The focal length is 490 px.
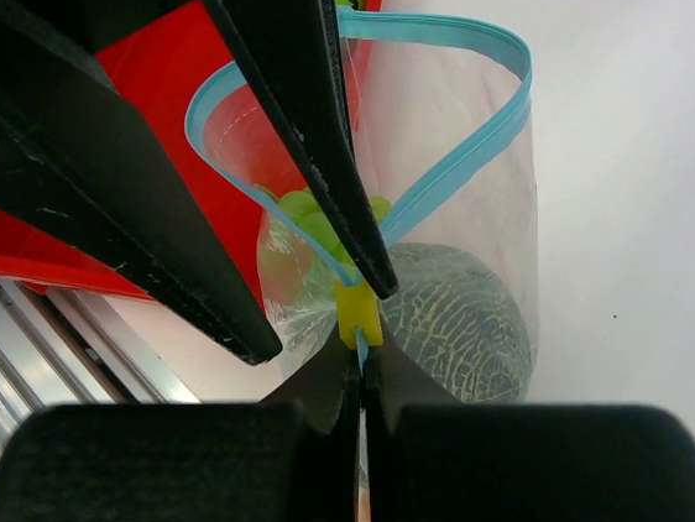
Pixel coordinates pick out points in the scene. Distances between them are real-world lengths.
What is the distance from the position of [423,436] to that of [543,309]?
40.5 cm

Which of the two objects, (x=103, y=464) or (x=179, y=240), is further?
(x=179, y=240)

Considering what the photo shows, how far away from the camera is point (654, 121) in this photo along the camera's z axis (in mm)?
479

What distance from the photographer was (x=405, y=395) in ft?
0.272

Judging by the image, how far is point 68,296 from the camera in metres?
0.425

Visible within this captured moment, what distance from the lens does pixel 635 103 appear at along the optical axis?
0.488 meters

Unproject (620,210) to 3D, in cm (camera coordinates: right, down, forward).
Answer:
(25.5, -4.7, 43.9)

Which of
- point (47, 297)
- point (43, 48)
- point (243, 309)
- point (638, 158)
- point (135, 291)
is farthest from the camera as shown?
point (638, 158)

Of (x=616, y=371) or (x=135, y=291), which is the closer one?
(x=135, y=291)

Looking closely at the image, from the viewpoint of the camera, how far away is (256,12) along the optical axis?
0.062 meters

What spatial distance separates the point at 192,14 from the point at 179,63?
7.6cm

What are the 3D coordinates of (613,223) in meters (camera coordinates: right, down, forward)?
(0.246, -0.035, 0.435)

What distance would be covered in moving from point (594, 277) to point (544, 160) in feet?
0.413

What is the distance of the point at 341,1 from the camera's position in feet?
1.480

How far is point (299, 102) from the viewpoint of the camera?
0.072 metres

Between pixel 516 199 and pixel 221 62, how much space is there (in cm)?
34.0

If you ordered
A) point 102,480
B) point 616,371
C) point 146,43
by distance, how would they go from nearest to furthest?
point 102,480
point 616,371
point 146,43

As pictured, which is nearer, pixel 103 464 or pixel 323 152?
pixel 103 464

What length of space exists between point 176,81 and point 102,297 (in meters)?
0.240

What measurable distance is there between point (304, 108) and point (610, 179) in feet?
1.522

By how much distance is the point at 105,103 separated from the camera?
0.084 m

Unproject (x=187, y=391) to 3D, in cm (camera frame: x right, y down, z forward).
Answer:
(-12.6, 10.3, 38.8)

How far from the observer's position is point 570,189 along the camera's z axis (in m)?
0.450
